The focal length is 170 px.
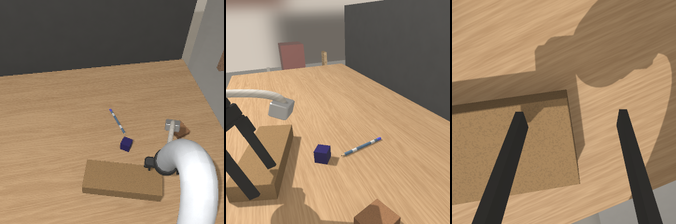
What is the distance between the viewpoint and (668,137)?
0.223 m

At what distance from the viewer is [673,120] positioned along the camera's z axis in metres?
0.214

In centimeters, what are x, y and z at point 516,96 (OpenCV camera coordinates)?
(-5.6, -1.9, 20.6)

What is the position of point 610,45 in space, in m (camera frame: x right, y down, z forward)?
(0.054, -0.075, 0.187)

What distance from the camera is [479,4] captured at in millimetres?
177

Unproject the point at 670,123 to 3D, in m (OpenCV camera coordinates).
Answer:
(0.145, 0.016, 0.216)

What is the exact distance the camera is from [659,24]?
17.9 centimetres

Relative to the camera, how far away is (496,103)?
0.605 feet

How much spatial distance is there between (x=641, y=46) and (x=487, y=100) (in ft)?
0.625

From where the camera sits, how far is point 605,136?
0.730 feet

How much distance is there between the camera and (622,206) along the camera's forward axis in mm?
1176

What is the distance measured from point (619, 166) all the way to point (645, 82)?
123 millimetres

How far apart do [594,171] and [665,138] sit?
11.1cm

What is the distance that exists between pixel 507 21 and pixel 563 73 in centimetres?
7.8

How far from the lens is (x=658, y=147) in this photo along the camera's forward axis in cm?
22.7

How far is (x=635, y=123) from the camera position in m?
0.216
